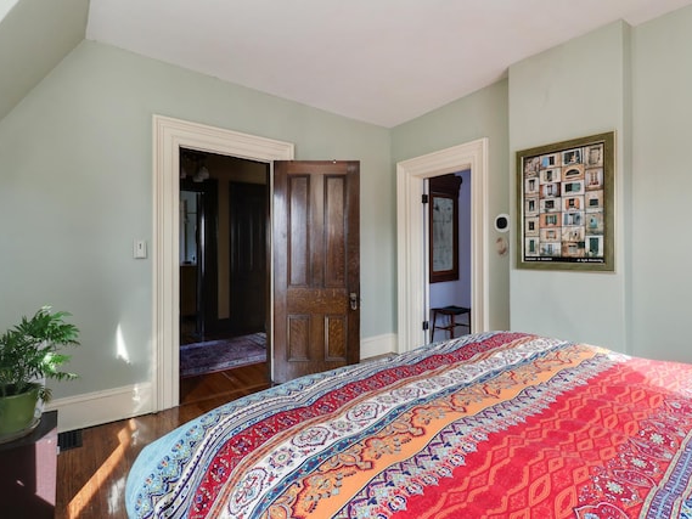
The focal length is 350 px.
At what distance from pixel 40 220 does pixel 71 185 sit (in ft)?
0.92

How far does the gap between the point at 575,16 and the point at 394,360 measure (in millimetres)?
2338

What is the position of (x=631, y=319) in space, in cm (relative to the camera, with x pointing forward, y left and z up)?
(221, -182, -38)

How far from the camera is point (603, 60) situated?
7.23 ft

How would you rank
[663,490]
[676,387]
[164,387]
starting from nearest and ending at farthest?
[663,490], [676,387], [164,387]

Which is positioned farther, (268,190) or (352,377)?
(268,190)

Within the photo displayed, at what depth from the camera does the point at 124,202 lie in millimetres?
2515

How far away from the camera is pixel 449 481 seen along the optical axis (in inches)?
26.6

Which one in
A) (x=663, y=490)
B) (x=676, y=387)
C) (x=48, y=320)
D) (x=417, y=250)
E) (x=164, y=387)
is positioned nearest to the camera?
(x=663, y=490)

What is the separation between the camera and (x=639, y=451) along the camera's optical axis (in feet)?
2.53

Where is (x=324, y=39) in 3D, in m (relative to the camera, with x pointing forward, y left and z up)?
(2.36, 0.14, 1.46)

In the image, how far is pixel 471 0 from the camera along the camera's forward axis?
199 centimetres

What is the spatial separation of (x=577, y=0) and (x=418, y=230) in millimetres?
2248

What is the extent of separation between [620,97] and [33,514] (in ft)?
11.7

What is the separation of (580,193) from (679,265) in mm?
681

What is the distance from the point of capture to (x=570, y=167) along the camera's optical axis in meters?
2.34

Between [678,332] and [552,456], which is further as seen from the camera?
[678,332]

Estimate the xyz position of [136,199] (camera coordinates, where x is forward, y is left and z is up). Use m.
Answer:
(2.56, 1.48, 0.42)

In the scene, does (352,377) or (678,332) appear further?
(678,332)

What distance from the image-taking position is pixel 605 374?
125 centimetres

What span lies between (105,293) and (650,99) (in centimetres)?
373

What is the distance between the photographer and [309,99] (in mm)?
3262

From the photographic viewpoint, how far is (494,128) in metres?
2.97
